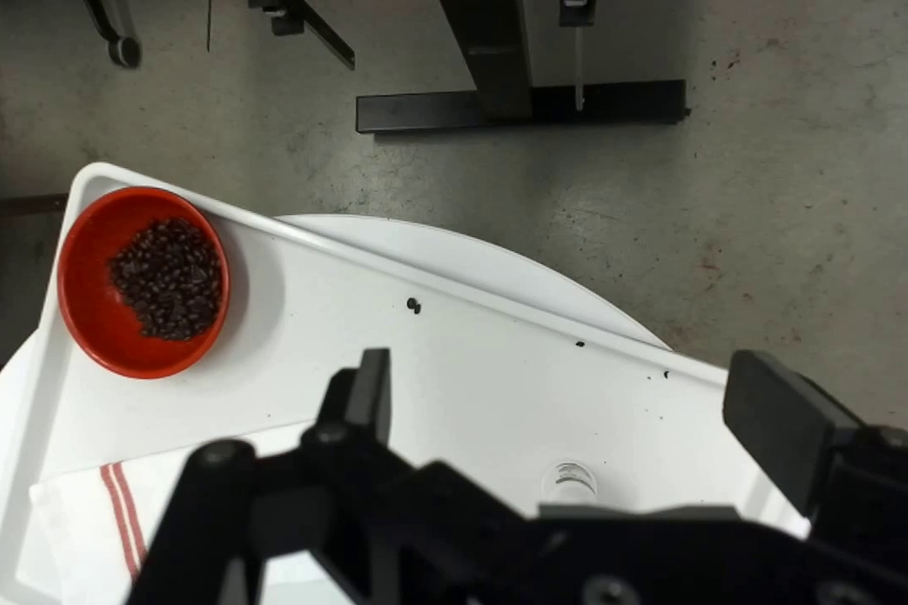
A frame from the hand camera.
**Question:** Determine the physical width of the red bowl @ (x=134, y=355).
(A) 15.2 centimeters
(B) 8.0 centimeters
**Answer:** (A) 15.2 centimeters

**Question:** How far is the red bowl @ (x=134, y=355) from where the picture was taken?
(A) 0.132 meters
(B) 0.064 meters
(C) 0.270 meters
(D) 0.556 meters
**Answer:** (D) 0.556 meters

